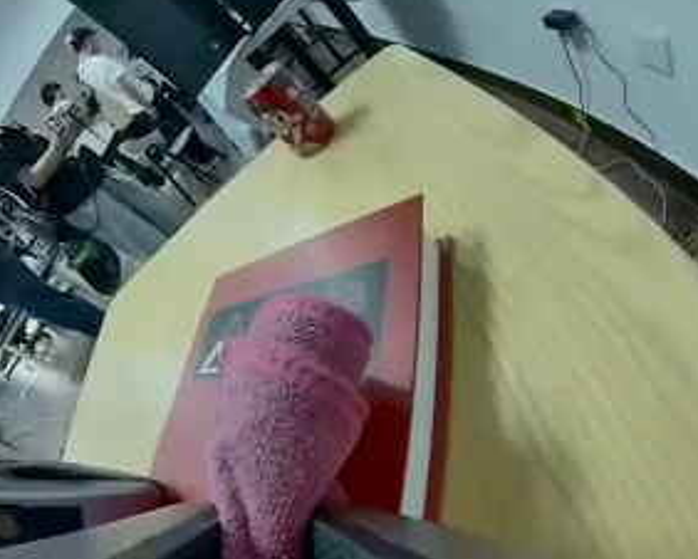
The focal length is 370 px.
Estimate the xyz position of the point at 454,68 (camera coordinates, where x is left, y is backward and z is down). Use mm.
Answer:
(-533, -1712, -1016)

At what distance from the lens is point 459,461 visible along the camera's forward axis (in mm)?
141

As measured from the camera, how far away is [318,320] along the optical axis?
0.354ft

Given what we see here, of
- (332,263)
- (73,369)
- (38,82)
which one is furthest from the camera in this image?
(38,82)

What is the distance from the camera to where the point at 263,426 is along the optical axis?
0.298 feet

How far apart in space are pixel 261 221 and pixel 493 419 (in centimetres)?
28.5

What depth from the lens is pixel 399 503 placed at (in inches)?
4.42

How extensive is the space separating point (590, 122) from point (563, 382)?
4.130ft

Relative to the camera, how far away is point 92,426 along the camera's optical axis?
35.9cm

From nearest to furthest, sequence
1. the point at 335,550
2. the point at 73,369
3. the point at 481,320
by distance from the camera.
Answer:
1. the point at 335,550
2. the point at 481,320
3. the point at 73,369

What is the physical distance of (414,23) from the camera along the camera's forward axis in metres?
1.706

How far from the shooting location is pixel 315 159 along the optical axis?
1.185 feet

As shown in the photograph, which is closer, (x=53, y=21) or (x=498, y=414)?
(x=498, y=414)

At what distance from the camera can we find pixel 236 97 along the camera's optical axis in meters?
1.454

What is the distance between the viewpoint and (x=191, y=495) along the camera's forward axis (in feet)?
0.531

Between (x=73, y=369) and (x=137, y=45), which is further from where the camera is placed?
(x=73, y=369)

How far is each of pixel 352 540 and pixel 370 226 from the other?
0.150m

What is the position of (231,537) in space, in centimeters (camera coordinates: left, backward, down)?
(2.8, -7.9, 6.6)

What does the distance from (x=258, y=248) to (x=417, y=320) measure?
8.64 inches

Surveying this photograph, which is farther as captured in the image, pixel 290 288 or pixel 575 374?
pixel 290 288

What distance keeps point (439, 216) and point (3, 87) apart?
5465 millimetres

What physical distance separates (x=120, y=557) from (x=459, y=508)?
4.76 inches

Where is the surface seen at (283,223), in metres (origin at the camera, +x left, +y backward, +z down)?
(0.058, -0.330, -0.051)
